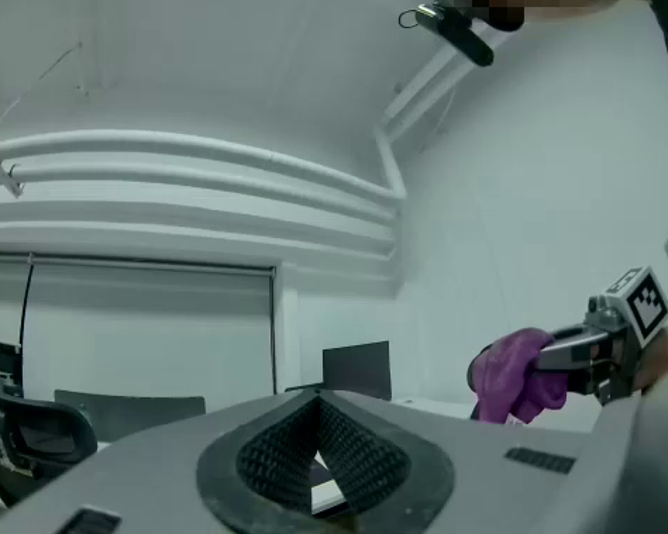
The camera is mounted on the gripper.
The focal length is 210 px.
camera range to point [329, 309] = 1440 mm
point [134, 395] camera depth = 778 mm
point [179, 383] camera depth = 945 mm
depth at point [195, 200] = 1063 mm
camera-to-point [303, 123] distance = 1929 mm
